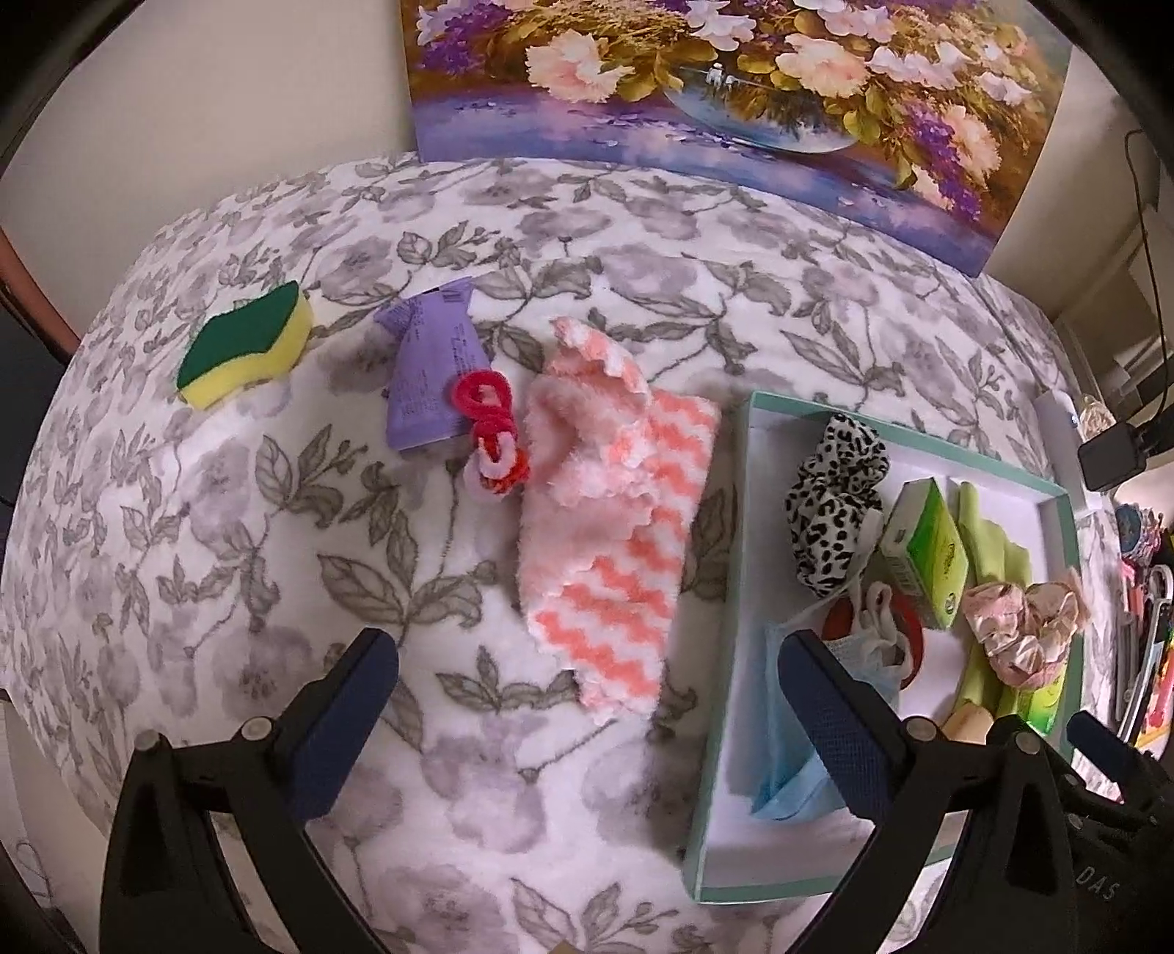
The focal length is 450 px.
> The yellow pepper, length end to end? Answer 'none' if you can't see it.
none
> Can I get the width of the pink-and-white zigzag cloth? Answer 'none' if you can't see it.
Approx. 73 mm.
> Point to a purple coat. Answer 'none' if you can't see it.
none
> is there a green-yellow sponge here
Yes.
